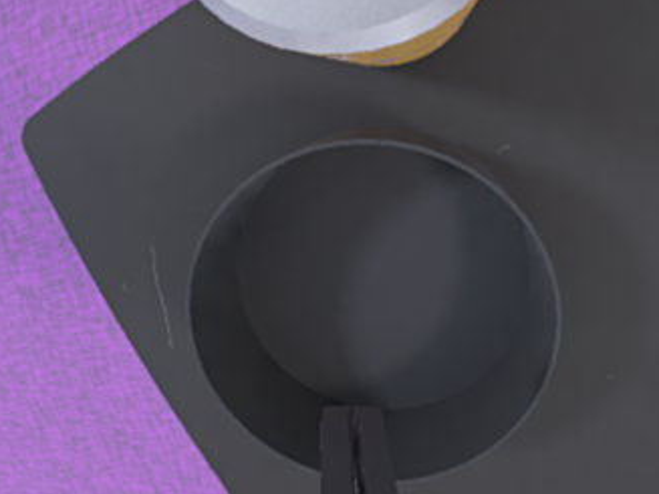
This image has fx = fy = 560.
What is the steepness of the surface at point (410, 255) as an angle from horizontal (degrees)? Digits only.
0
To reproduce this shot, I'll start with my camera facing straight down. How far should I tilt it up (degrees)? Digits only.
20
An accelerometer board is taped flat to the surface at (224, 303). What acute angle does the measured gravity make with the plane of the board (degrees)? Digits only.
1
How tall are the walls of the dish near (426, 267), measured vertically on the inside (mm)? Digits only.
50
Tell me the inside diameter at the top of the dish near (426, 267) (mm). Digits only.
125
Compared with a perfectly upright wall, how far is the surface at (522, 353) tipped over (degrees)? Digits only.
1
